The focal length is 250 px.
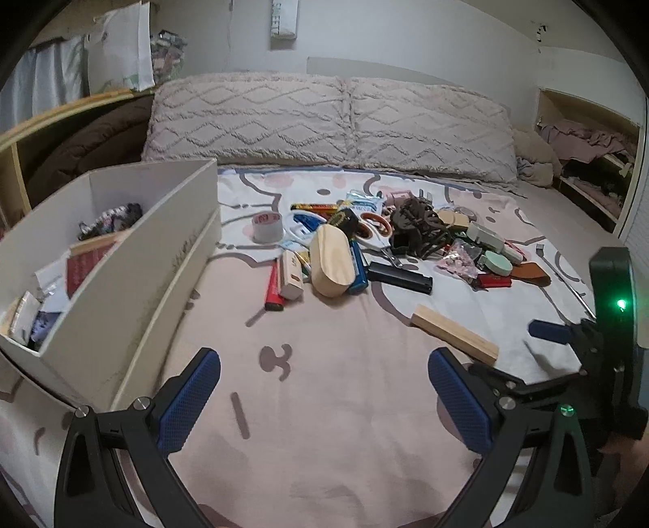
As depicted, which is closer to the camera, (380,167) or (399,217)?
(399,217)

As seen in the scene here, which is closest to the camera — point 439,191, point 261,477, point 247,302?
point 261,477

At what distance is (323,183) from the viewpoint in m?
0.46

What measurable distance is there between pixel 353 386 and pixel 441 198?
0.44 meters

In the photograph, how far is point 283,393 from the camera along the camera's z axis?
17.0 cm

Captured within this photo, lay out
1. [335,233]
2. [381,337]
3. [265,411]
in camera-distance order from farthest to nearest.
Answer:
[335,233]
[381,337]
[265,411]

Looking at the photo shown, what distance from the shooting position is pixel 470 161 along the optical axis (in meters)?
0.65

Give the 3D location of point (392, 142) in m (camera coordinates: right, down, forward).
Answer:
(0.212, -0.410, 0.649)

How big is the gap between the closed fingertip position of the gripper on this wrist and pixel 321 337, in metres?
0.09

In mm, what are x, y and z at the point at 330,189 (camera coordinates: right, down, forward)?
(17, -170, 450)

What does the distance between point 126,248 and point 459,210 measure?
47.8cm

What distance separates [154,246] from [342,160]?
60.0 cm

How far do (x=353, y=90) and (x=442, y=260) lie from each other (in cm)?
70.5

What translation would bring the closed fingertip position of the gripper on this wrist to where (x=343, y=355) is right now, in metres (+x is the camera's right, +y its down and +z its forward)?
(0.018, 0.029, 0.069)

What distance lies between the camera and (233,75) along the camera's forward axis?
56.3cm

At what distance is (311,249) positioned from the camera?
10.78 inches

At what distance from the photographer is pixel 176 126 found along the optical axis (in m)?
0.54

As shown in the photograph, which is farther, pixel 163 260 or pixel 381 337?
pixel 381 337

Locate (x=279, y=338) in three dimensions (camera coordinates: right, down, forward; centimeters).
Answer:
(-3.7, 5.1, 21.2)

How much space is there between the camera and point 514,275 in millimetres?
288

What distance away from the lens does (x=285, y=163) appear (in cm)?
62.2

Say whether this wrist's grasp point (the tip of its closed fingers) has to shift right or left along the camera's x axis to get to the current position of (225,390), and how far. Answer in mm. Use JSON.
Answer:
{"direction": "left", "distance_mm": 73}

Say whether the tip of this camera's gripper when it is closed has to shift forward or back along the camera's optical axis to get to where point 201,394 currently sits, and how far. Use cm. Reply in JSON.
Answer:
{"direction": "back", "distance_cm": 4.4}

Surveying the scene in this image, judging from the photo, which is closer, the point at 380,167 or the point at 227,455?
the point at 227,455

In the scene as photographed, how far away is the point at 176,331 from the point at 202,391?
0.15m

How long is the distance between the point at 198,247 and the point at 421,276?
0.25m

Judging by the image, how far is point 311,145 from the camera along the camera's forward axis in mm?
618
